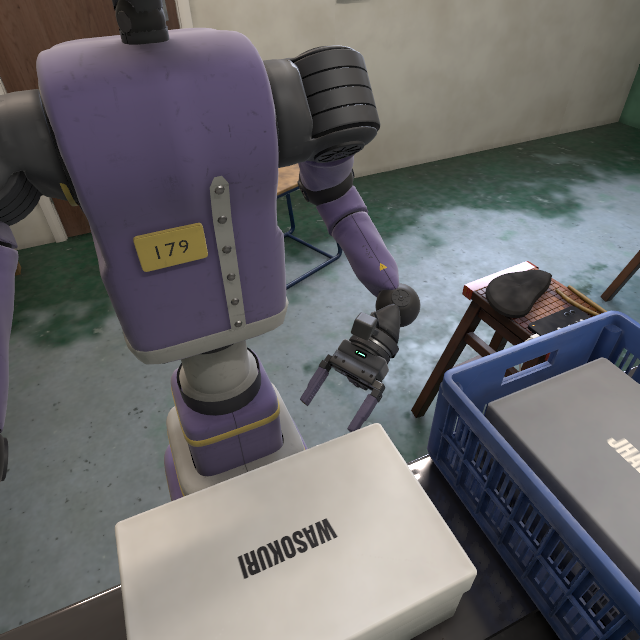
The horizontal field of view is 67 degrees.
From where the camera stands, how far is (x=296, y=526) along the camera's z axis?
0.500 meters

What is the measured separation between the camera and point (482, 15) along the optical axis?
2.727 metres

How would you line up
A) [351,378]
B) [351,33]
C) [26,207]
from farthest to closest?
[351,33], [351,378], [26,207]

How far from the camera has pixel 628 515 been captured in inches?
19.22

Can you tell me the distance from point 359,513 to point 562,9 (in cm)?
349.3

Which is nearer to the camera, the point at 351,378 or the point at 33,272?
the point at 351,378

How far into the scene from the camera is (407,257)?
7.617 ft

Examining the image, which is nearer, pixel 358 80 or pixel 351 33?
pixel 358 80

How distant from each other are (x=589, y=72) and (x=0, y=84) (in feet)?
11.513

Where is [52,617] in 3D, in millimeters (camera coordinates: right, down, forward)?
(-306, 340, 548)

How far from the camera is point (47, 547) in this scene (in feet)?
4.238

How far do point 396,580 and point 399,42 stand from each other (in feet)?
9.257

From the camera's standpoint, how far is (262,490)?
0.532m

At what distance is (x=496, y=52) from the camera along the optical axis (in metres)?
2.903

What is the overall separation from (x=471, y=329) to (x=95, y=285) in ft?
5.644

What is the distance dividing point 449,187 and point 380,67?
0.784 metres

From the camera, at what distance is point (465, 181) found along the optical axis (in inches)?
116.03

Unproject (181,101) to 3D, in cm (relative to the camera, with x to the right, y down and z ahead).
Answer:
(-10.8, -17.1, 37.5)

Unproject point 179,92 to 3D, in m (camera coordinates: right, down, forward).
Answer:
(-0.109, -0.177, 0.373)

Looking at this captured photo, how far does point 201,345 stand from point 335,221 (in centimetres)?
28.2

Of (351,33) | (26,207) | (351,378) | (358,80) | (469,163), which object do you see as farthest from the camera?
(469,163)

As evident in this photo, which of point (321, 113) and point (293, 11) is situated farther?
point (293, 11)

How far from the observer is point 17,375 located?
1.782 m
